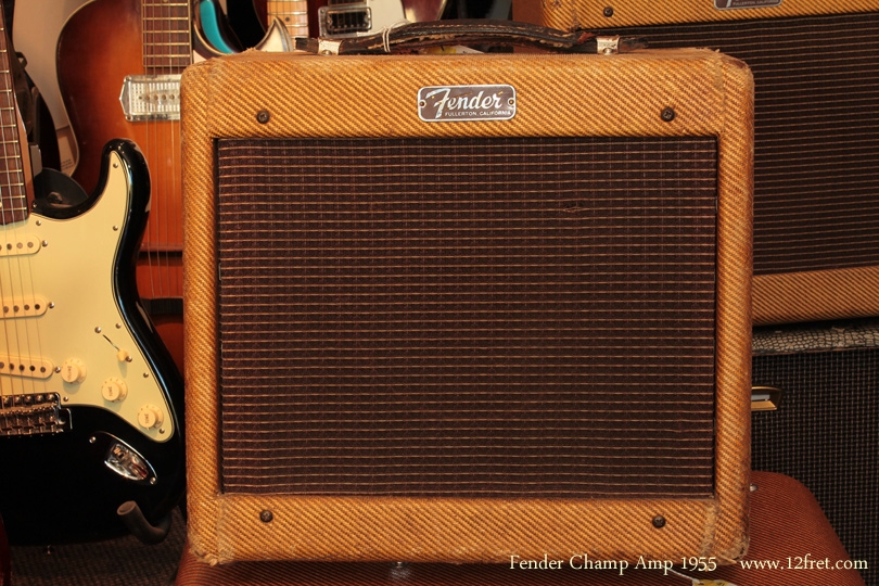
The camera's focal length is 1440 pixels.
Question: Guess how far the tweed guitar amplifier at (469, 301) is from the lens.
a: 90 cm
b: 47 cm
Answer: a

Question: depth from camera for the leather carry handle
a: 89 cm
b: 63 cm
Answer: a

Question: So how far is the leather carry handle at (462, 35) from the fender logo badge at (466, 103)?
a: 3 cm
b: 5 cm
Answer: b

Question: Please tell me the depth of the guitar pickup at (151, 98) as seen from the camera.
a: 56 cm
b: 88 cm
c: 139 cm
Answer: c

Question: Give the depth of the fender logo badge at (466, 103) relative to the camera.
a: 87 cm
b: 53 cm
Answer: a

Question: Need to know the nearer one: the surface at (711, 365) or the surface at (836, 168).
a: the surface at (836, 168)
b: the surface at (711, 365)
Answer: b

